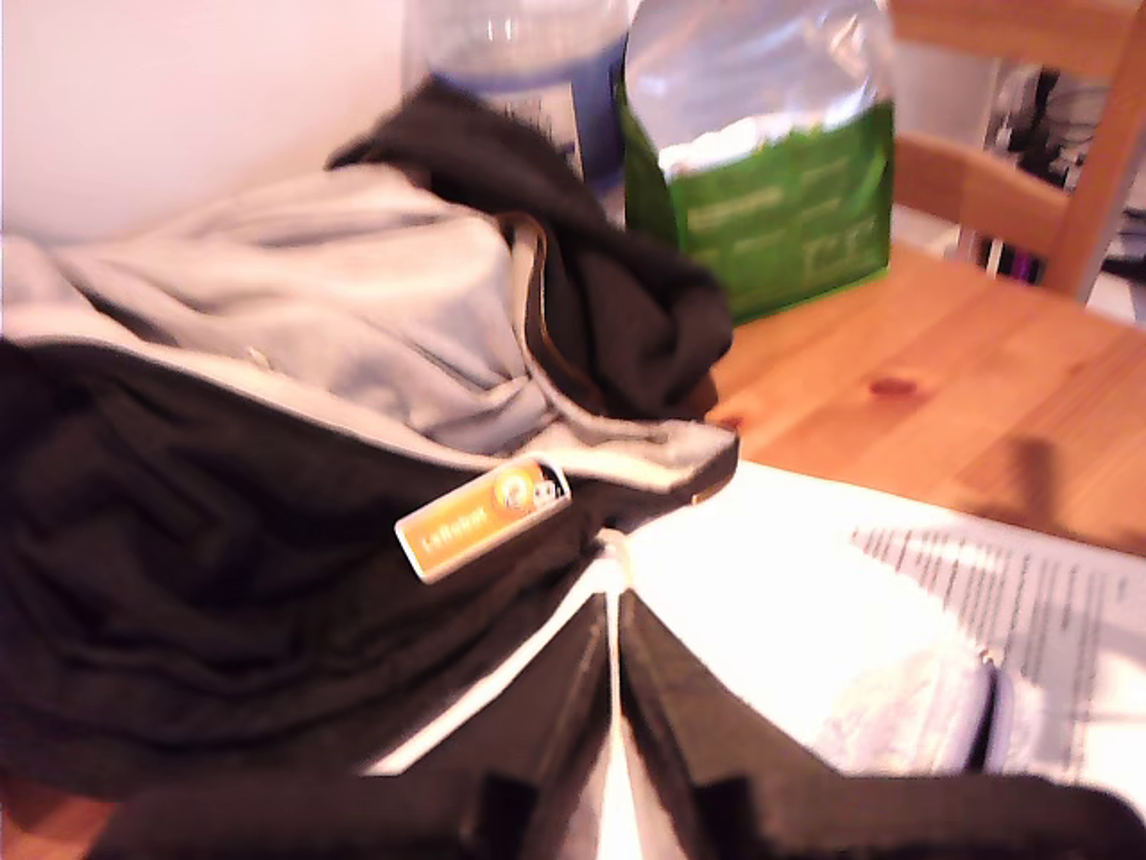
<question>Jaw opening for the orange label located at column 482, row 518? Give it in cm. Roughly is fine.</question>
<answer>~4 centimeters.</answer>
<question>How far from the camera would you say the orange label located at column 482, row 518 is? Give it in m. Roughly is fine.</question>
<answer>~0.46 meters.</answer>
